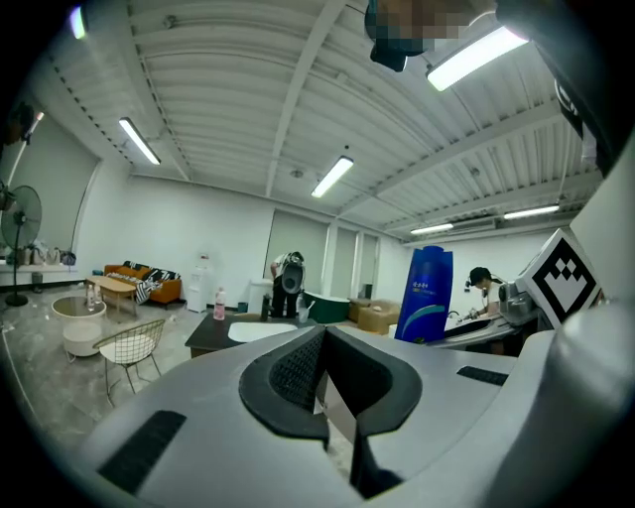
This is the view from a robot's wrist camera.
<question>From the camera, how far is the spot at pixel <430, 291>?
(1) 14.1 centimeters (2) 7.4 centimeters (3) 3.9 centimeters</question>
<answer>1</answer>
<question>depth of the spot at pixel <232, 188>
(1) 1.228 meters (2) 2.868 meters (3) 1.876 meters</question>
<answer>2</answer>
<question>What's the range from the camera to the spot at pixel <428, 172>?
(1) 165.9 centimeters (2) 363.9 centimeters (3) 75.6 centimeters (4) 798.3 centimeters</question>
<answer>1</answer>
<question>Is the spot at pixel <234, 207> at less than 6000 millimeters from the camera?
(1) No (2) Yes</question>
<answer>2</answer>
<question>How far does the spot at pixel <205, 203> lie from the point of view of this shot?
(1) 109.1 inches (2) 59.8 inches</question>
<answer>1</answer>
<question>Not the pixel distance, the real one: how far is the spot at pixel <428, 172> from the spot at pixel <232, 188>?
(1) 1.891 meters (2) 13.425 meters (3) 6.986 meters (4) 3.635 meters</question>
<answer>4</answer>
